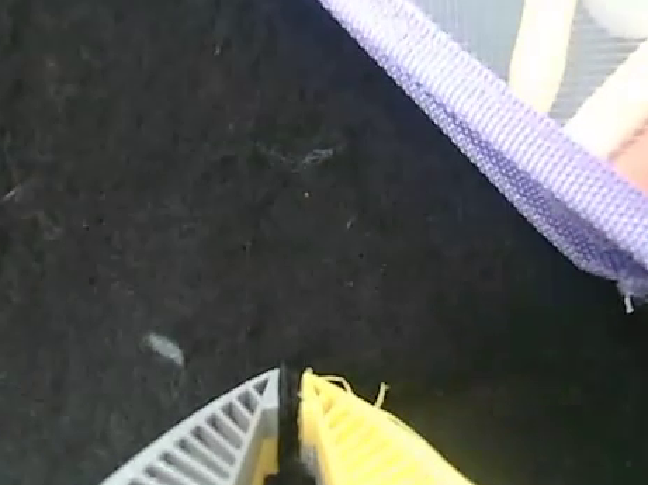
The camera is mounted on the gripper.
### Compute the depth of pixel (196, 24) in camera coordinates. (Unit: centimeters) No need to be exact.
approximately 15 cm

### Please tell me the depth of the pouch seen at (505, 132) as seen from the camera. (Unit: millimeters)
approximately 132 mm

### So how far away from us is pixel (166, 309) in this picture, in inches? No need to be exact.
approximately 6 in

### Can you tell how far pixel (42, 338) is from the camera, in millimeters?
approximately 144 mm

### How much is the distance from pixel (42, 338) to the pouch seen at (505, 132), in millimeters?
approximately 110 mm

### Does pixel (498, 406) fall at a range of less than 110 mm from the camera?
nope

